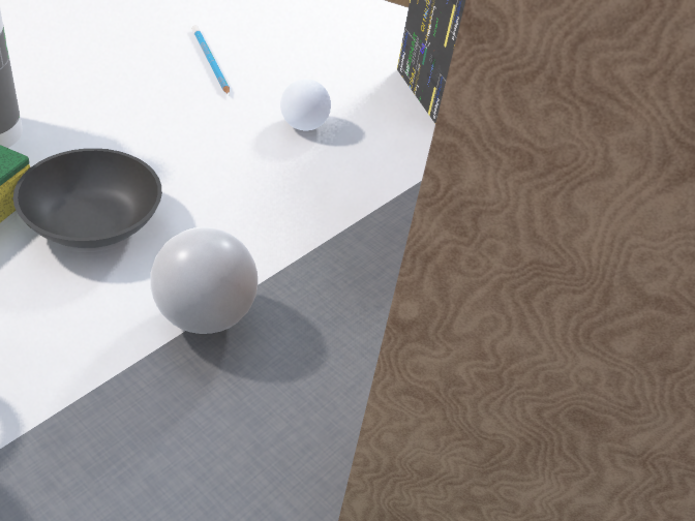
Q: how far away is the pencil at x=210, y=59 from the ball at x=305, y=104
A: 136 mm
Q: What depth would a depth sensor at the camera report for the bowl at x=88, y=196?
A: 590 mm
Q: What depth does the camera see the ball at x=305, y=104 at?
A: 658 mm
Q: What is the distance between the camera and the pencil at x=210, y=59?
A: 740 mm
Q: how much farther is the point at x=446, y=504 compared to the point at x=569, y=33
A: 150 mm
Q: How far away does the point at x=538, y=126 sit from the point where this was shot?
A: 221 mm
